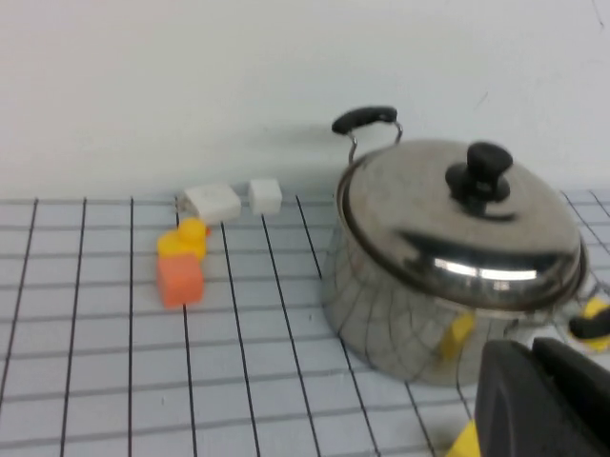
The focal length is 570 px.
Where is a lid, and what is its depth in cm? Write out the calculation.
Position in the image: (454, 218)
Edges: (345, 218), (578, 231)
Apparent size = √((578 − 345)² + (231 − 218)²) = 233 px
True size ≈ 19.5 cm
Distance from the camera = focal length × true size / apparent size = 570 × 19.5 / 233 = 47.7 cm
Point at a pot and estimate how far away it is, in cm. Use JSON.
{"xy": [458, 252], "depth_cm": 44.0}
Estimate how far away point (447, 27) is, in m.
0.63
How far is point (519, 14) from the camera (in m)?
0.64
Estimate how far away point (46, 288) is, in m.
0.55
